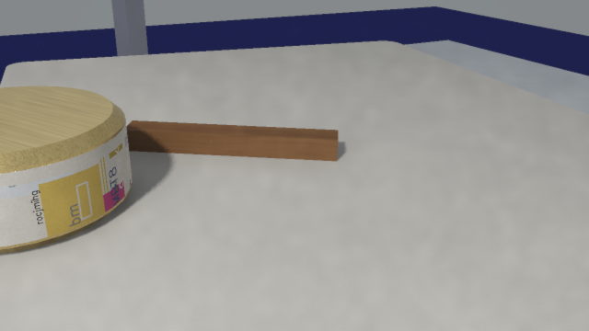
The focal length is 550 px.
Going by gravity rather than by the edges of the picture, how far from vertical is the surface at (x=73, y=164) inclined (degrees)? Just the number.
0
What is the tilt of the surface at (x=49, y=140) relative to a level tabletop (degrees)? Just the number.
2
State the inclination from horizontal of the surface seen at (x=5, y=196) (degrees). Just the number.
90
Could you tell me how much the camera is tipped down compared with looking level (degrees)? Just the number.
24
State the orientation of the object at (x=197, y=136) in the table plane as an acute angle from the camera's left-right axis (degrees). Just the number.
4
